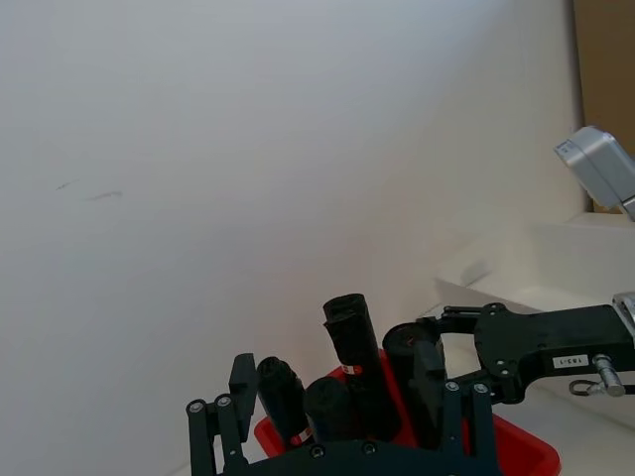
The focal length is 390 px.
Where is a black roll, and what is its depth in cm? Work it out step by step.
Pixel: (349, 326)
Opposite edges: (345, 374), (380, 364)
Size in the image = sqrt((380 - 345)^2 + (374 - 364)^2) = 36 px
Real size ≈ 3.9 cm
Depth = focal length * real size / size in the image = 390 * 3.9 / 36 = 42.2 cm
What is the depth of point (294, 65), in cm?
50.2
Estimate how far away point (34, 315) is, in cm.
40.3
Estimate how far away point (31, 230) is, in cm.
39.6
